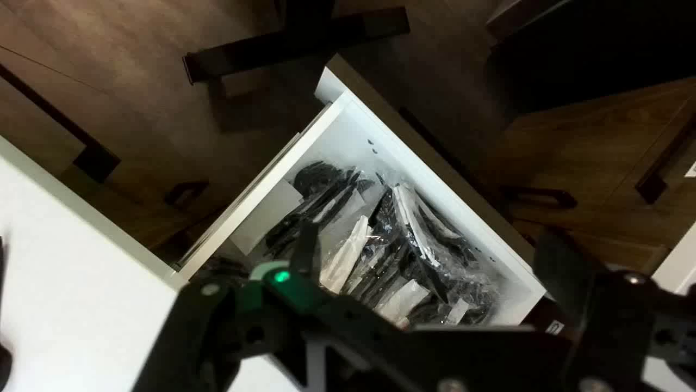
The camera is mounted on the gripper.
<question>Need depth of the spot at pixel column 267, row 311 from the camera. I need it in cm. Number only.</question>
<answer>11.1</answer>
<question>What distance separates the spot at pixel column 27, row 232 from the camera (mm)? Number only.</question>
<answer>367</answer>
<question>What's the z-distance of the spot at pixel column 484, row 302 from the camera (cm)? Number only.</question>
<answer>50.2</answer>
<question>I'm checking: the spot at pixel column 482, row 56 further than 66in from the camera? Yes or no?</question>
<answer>no</answer>
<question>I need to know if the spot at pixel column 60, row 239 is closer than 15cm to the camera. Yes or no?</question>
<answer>no</answer>
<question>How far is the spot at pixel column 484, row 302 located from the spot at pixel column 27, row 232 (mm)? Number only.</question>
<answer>494</answer>
